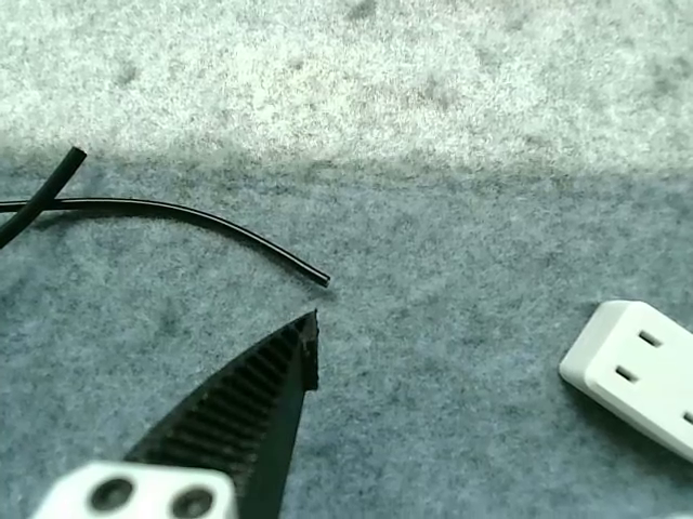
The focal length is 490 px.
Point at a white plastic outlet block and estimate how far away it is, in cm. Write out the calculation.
Position in the image: (630, 367)
Opposite edges: (622, 418), (682, 328)
Size in pixels = sqrt((682 - 622)^2 + (418 - 328)^2) = 108 px
True size ≈ 3.0 cm
Depth = focal length * true size / size in pixels = 490 * 3.0 / 108 = 13.6 cm
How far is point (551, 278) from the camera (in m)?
0.156
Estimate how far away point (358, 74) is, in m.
0.168
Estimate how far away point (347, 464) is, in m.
0.152
